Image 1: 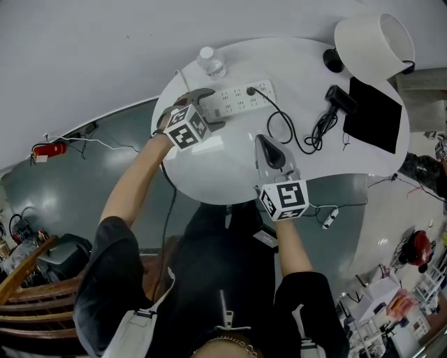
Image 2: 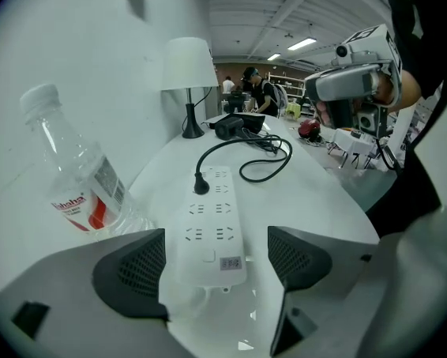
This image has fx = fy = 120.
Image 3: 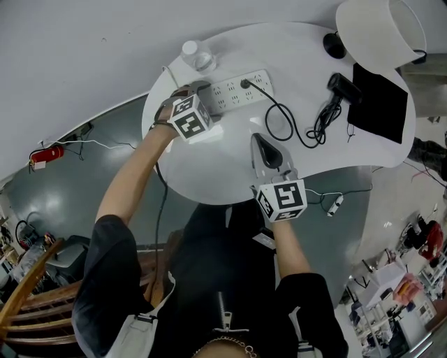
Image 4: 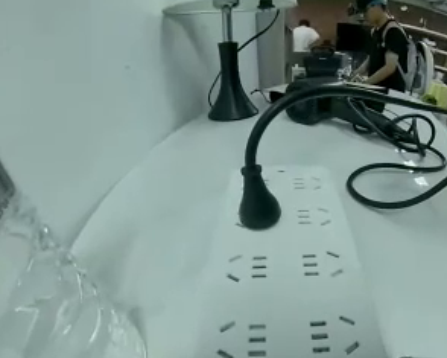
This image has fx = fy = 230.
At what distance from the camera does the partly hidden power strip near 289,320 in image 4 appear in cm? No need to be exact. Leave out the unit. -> 9
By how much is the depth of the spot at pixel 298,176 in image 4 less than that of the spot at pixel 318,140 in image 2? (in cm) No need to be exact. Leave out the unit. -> 224
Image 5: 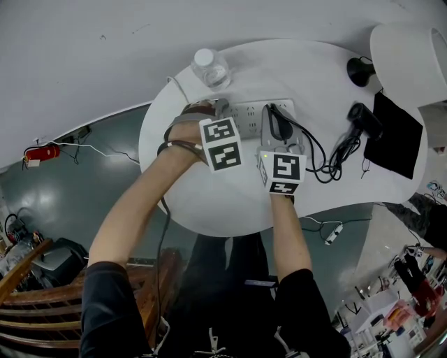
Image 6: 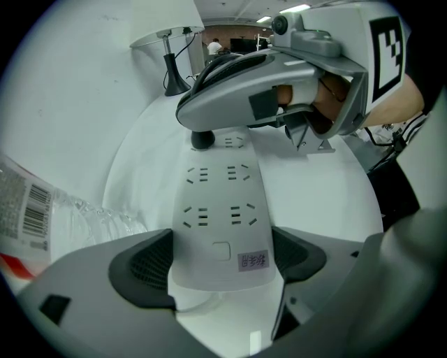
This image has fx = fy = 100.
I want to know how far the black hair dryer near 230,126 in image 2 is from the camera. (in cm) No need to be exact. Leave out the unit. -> 41
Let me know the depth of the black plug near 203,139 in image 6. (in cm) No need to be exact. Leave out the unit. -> 12
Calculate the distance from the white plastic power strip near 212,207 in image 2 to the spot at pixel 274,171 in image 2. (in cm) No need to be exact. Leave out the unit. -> 18
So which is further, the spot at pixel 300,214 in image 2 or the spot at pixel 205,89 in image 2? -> spot at pixel 205,89 in image 2
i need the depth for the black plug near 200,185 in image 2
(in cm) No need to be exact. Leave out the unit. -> 20
